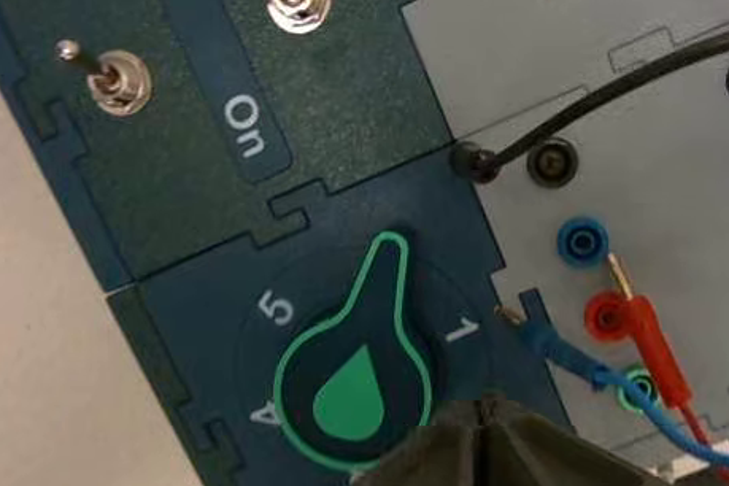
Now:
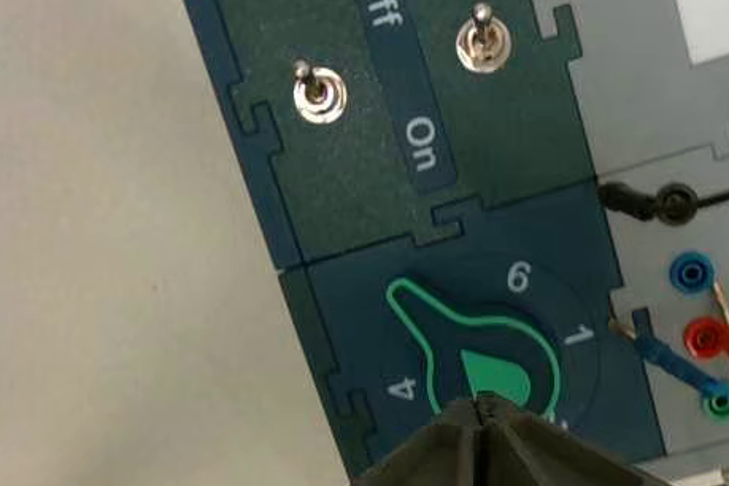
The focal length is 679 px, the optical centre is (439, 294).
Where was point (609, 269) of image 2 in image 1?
[485, 248]
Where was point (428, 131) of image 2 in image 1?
[250, 110]
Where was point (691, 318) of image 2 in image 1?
[589, 295]
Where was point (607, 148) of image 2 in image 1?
[462, 106]
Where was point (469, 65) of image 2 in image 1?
[285, 26]
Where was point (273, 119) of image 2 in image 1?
[72, 117]
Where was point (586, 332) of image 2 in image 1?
[470, 325]
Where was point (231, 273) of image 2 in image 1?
hidden
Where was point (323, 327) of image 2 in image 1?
[166, 353]
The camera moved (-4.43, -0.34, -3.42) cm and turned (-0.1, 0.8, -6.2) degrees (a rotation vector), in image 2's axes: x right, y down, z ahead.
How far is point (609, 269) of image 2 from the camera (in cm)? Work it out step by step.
Same point in image 1: (485, 248)
Lens distortion: small
Corrected for the turn = (485, 248) rotated by (0.1, -0.8, 6.2) degrees = (480, 252)
Disparity in x = 480 - 609 = -129 px
Pixels from centre = 480 - 439 = 41 px
Depth = (focal length × move right - pixels from centre × move ahead) / disparity = (679 × (-4.43) - 41 × (-3.42)) / (-129) = (-3007.97 - (-140.22)) / (-129) = -2867.75 / (-129) = 22.2 cm
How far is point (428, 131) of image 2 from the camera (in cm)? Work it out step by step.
Same point in image 1: (250, 110)
Lens distortion: small
Corrected for the turn = (250, 110) rotated by (0.1, -0.8, 6.2) degrees = (261, 88)
Disparity in x = 261 - 428 = -167 px
Pixels from centre = 261 - 439 = -178 px
Depth = (focal length × move right - pixels from centre × move ahead) / disparity = (679 × (-4.43) - (-178) × (-3.42)) / (-167) = (-3007.97 - 608.76) / (-167) = -3616.73 / (-167) = 21.7 cm
